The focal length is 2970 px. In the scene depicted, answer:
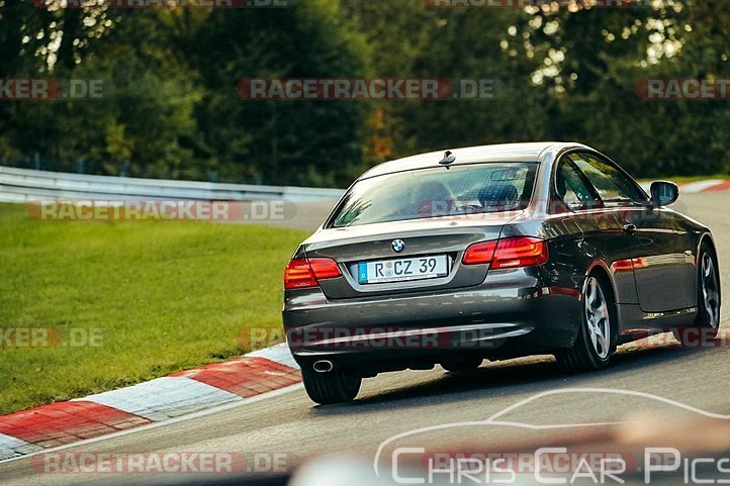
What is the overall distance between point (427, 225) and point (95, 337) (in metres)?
10.6

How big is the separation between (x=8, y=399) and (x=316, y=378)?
144 inches

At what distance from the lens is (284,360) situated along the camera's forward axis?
81.2 ft

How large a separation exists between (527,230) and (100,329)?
463 inches

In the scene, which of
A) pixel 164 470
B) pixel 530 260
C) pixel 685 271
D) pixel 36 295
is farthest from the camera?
pixel 36 295

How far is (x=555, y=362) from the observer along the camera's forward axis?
2113 cm

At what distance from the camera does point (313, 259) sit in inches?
750

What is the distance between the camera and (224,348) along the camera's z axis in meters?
26.0

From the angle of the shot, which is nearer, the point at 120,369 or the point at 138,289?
the point at 120,369

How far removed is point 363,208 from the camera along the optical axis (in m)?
19.7

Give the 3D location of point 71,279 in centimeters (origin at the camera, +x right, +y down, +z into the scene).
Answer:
(-371, 46, 3756)

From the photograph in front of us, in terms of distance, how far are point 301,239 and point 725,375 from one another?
1052 inches

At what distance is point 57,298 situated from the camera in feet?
113

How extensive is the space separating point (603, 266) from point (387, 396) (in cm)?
175

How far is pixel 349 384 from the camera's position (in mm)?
20205

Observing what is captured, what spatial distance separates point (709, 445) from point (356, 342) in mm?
5075

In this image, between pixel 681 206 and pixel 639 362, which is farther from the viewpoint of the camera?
pixel 681 206

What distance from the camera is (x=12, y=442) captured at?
19721 mm

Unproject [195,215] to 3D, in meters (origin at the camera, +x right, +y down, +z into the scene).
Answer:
(-3.14, -0.51, 55.03)

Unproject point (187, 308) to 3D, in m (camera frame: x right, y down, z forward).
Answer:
(-1.90, 0.71, 31.89)

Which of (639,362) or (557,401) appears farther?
(639,362)

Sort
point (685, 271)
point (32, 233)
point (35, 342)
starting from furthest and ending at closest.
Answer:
point (32, 233) → point (35, 342) → point (685, 271)

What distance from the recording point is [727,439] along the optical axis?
46.0ft
